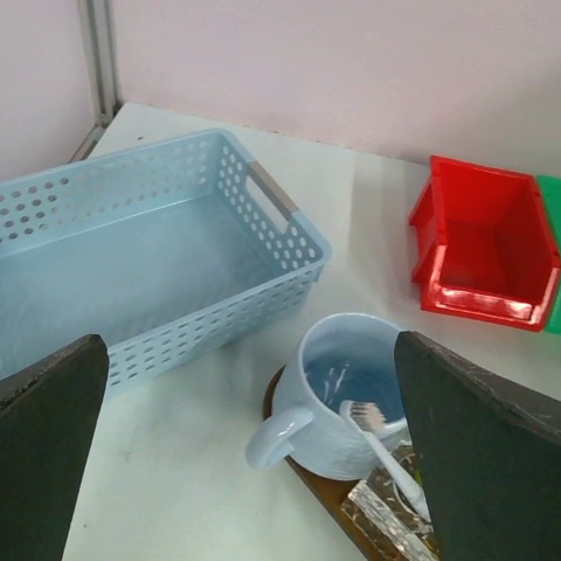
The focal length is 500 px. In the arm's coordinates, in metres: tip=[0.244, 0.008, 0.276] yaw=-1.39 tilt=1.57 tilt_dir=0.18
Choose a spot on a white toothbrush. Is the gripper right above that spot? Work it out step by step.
White toothbrush: at (362, 415)
Going straight down, the gripper lands at: (216, 552)
Gap right in the image ≈ 0.062 m
Gap up in the image ≈ 0.023 m
Image right, in the arm's axes = (cos(yaw), sin(yaw)) = (cos(-1.39), sin(-1.39)) = (0.180, -0.984)
Image up, in the arm's axes = (-sin(yaw), cos(yaw)) = (0.984, 0.180)
Move = gap right · image right + gap up · image up = 0.062 · (0.180, -0.984) + 0.023 · (0.984, 0.180) = (0.034, -0.057) m
Goal = tip + move = (0.244, 0.008) + (0.034, -0.057) = (0.278, -0.049) m
Distance to move = √(0.034² + (-0.057)²) = 0.066 m
Lined up (within 0.02 m)? 0.066 ≥ 0.02, so no
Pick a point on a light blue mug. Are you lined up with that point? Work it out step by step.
Light blue mug: at (343, 365)
Going straight down, the gripper lands at: (216, 552)
Gap right in the image ≈ 0.094 m
Gap up in the image ≈ 0.128 m
Image right, in the arm's axes = (cos(yaw), sin(yaw)) = (cos(-1.39), sin(-1.39)) = (0.180, -0.984)
Image up, in the arm's axes = (-sin(yaw), cos(yaw)) = (0.984, 0.180)
Move = gap right · image right + gap up · image up = 0.094 · (0.180, -0.984) + 0.128 · (0.984, 0.180) = (0.143, -0.069) m
Goal = tip + move = (0.244, 0.008) + (0.143, -0.069) = (0.387, -0.061) m
Distance to move = √(0.143² + (-0.069)²) = 0.159 m
Lined up (within 0.02 m)? 0.159 ≥ 0.02, so no
